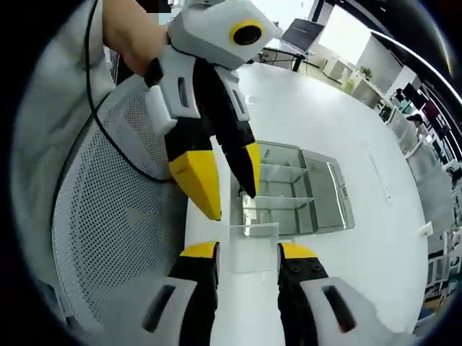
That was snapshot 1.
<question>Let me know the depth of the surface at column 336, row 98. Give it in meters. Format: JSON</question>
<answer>{"estimate_m": 0.604}</answer>
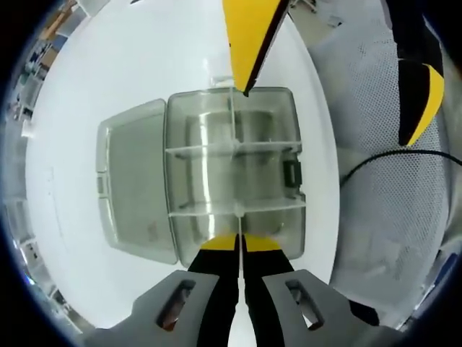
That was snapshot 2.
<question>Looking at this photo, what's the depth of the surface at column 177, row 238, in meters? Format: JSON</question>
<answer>{"estimate_m": 0.126}</answer>
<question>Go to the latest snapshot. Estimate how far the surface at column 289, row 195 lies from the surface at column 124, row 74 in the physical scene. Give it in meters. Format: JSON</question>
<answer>{"estimate_m": 0.297}</answer>
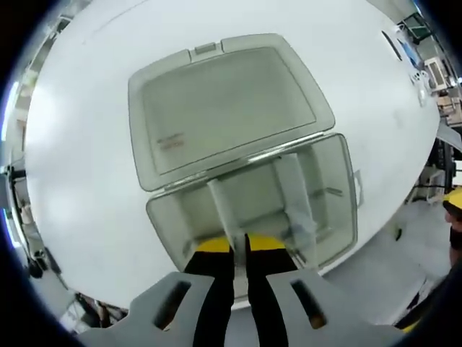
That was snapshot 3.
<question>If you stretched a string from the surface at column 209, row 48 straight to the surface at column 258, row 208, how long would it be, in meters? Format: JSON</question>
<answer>{"estimate_m": 0.165}</answer>
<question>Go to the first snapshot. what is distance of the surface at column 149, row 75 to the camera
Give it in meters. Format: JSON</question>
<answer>{"estimate_m": 0.078}</answer>
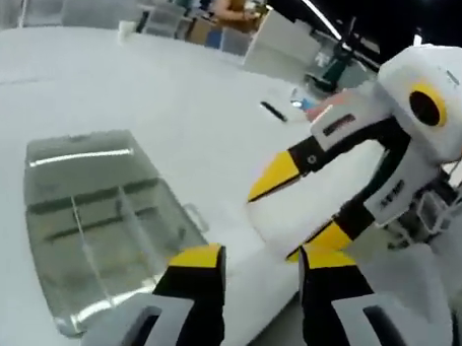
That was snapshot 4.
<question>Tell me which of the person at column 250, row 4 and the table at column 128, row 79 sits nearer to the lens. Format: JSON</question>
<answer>{"estimate": "table"}</answer>
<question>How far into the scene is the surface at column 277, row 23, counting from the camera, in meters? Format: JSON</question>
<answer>{"estimate_m": 0.957}</answer>
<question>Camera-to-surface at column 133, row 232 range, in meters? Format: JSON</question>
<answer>{"estimate_m": 0.204}</answer>
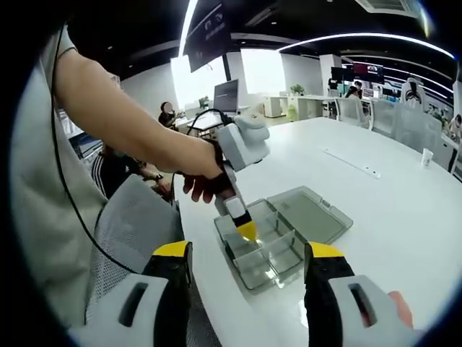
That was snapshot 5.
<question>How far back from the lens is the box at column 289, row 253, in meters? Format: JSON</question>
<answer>{"estimate_m": 0.241}</answer>
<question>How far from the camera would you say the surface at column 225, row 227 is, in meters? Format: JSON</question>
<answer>{"estimate_m": 0.300}</answer>
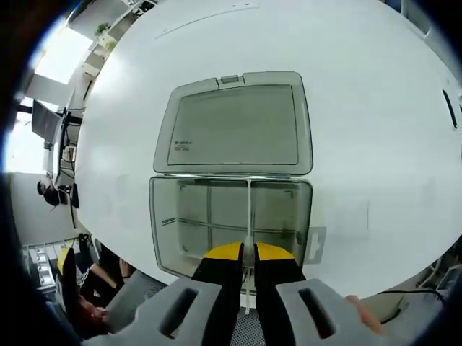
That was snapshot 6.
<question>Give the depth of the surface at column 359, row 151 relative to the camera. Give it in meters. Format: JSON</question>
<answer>{"estimate_m": 0.140}</answer>
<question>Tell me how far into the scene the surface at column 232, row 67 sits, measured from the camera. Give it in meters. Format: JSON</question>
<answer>{"estimate_m": 0.178}</answer>
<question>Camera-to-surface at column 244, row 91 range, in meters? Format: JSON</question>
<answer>{"estimate_m": 0.155}</answer>
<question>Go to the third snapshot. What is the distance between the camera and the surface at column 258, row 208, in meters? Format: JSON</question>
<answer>{"estimate_m": 0.145}</answer>
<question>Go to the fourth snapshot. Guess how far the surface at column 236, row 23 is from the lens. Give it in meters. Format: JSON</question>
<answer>{"estimate_m": 1.392}</answer>
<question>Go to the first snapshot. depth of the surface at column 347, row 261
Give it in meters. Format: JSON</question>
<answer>{"estimate_m": 0.218}</answer>
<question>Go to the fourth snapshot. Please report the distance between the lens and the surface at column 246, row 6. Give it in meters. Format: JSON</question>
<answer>{"estimate_m": 1.323}</answer>
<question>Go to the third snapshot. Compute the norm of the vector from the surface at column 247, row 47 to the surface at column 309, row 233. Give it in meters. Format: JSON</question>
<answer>{"estimate_m": 0.179}</answer>
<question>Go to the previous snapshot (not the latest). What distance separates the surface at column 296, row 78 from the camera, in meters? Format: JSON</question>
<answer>{"estimate_m": 4.237}</answer>
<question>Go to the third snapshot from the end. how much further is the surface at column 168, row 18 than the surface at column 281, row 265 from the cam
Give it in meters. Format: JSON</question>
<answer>{"estimate_m": 1.897}</answer>
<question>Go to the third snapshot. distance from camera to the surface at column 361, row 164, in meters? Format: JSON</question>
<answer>{"estimate_m": 0.155}</answer>
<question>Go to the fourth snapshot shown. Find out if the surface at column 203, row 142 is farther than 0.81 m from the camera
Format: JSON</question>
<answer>{"estimate": false}</answer>
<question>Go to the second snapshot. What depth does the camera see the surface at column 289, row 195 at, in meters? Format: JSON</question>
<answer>{"estimate_m": 0.145}</answer>
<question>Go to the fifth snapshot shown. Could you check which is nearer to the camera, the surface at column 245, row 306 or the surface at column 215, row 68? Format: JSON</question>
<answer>{"estimate": "surface at column 245, row 306"}</answer>
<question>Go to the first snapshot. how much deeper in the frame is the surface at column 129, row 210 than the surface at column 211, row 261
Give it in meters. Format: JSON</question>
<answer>{"estimate_m": 0.077}</answer>
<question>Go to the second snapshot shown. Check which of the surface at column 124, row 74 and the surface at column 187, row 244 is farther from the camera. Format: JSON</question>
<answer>{"estimate": "surface at column 124, row 74"}</answer>
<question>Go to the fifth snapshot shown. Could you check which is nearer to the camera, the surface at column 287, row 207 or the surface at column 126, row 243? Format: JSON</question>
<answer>{"estimate": "surface at column 126, row 243"}</answer>
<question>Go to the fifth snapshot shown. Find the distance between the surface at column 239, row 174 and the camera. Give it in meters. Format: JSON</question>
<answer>{"estimate_m": 0.512}</answer>
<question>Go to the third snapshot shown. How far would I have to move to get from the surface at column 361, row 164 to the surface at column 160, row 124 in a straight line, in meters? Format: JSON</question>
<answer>{"estimate_m": 0.236}</answer>
